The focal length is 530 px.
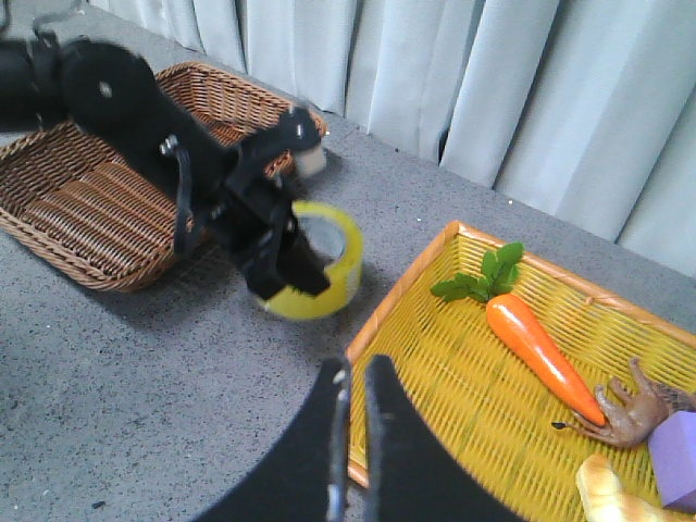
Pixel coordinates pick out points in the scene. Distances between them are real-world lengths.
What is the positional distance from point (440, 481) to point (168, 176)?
1.059ft

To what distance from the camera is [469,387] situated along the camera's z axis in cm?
48.9

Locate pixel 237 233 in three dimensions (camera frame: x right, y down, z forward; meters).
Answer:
(-0.082, -0.012, 0.381)

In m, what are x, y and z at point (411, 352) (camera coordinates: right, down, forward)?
(0.056, 0.098, 0.504)

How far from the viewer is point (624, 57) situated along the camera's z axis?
0.53m

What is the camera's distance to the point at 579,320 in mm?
516

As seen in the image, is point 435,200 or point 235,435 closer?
point 235,435

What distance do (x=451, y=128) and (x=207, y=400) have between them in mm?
431

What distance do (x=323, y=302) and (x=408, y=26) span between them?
335 mm

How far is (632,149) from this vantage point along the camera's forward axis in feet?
1.89

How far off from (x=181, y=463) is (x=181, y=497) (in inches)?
1.02

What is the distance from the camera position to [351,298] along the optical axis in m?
0.52

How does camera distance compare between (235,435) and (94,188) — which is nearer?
(235,435)

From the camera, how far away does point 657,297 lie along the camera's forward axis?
0.60 m

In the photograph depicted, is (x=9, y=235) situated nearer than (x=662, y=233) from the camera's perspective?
Yes

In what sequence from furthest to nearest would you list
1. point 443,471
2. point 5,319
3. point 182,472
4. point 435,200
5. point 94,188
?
point 435,200
point 94,188
point 5,319
point 182,472
point 443,471

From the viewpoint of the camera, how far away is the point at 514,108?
622 millimetres

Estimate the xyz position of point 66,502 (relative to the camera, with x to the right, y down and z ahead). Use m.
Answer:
(-0.213, 0.189, 0.401)

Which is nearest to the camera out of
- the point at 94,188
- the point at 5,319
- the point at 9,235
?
the point at 5,319

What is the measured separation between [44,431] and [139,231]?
0.22 m

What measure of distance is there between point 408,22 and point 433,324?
337mm

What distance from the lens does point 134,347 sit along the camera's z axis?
1.617ft

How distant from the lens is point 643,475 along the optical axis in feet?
1.48
